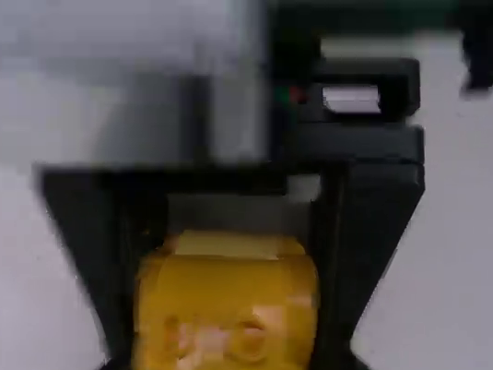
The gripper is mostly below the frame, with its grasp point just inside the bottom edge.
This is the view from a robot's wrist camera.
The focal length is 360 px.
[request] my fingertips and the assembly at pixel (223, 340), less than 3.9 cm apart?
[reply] Yep
